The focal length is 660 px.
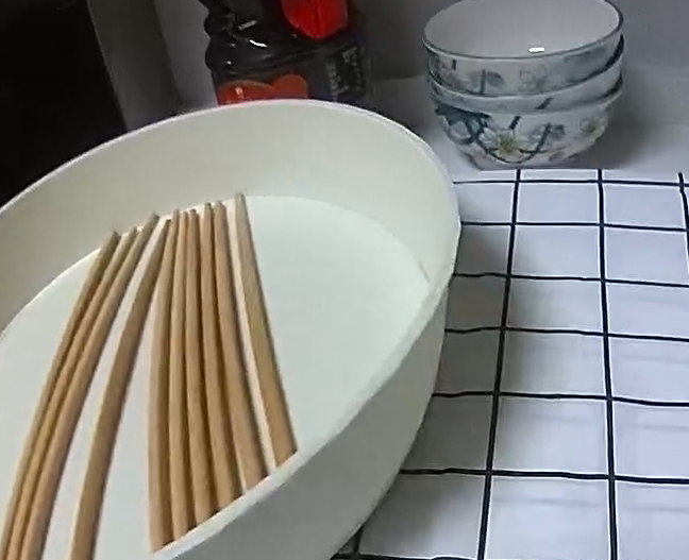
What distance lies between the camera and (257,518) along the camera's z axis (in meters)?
0.159

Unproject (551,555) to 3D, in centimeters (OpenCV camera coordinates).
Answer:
(7.0, 9.5, 20.4)

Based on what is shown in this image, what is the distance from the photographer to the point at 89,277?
0.356m

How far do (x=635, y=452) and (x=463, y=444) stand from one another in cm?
6.9

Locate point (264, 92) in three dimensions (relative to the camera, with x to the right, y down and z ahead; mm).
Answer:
(-51, -110, 373)

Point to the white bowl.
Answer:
(367, 382)

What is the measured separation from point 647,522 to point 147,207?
12.74 inches

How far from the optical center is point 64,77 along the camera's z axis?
0.416m

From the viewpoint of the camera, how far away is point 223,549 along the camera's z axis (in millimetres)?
157

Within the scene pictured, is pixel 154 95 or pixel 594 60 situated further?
pixel 154 95

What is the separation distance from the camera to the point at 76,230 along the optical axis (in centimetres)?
37.8

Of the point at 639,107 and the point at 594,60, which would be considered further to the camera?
the point at 639,107

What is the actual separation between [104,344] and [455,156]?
0.248m

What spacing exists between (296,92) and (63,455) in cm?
22.7

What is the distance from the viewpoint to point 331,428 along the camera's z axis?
16.8 centimetres

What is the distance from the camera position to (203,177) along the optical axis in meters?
0.382

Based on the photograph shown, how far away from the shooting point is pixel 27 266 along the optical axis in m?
0.364

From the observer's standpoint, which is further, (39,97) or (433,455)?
(39,97)
